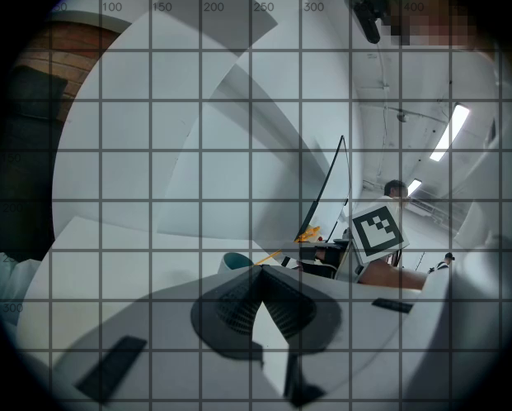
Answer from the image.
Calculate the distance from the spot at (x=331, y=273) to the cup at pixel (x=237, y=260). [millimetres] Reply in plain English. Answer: Around 209 millimetres, point to point.
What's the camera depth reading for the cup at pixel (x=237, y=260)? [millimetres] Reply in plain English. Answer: Roughly 290 millimetres.
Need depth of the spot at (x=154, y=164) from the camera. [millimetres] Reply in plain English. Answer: Its depth is about 307 millimetres.
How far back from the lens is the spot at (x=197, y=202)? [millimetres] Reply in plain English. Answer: Roughly 622 millimetres from the viewpoint.
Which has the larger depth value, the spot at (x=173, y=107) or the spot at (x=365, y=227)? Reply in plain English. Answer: The spot at (x=173, y=107) is further.
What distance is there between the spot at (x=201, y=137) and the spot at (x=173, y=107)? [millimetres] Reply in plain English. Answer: Estimated: 242 millimetres.
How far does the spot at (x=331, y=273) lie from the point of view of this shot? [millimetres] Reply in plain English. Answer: I'd say 168 millimetres.
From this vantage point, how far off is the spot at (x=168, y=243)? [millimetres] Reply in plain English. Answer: The depth is 352 millimetres.
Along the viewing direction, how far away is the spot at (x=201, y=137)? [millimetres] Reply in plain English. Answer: The spot at (x=201, y=137) sits about 517 millimetres away.
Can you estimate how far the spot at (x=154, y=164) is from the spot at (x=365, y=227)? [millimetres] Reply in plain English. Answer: approx 499 millimetres
